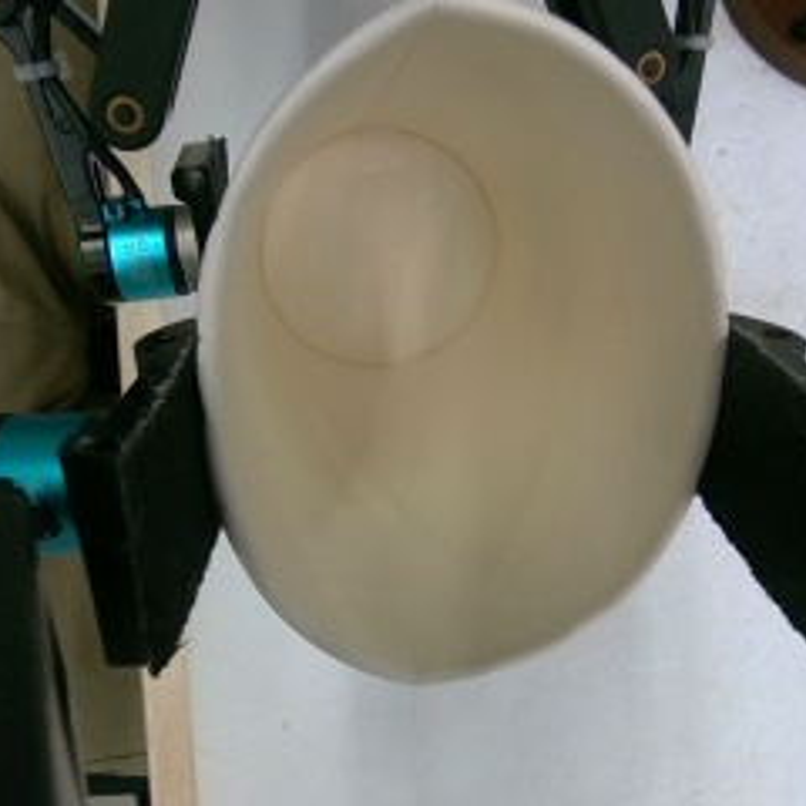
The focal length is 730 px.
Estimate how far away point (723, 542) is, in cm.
24.3
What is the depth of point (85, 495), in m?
0.073
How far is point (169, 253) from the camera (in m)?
0.116
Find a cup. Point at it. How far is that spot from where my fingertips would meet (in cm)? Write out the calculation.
Where the fingertips would meet: pixel (459, 444), depth: about 11.2 cm
Cup: pixel (444, 367), depth: about 15.7 cm
Forward = object depth - fingertip depth = 15.7 - 11.2 = 4.5 cm
Right of the fingertips: about 0.0 cm
Down from the fingertips: about -1.4 cm
Distance = sqrt(forward^2 + right^2 + down^2) = sqrt(4.5^2 + 0.0^2 + (-1.4)^2) = 4.7 cm
